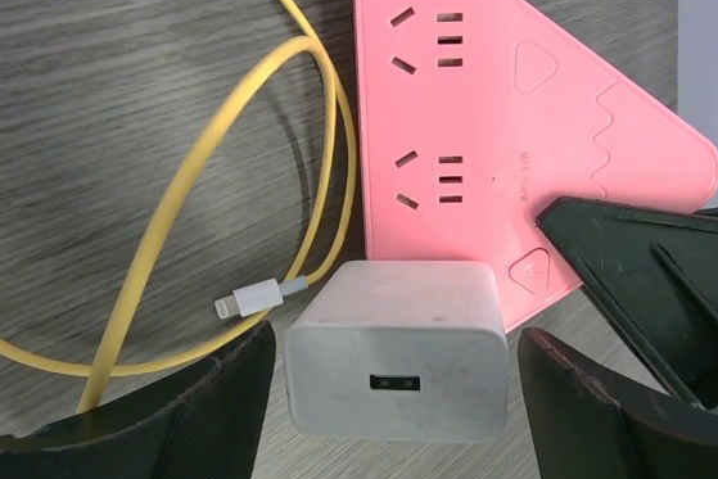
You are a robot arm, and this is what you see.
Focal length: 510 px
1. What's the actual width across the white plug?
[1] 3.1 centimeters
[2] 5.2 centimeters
[2]
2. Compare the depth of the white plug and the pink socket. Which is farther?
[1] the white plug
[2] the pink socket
[2]
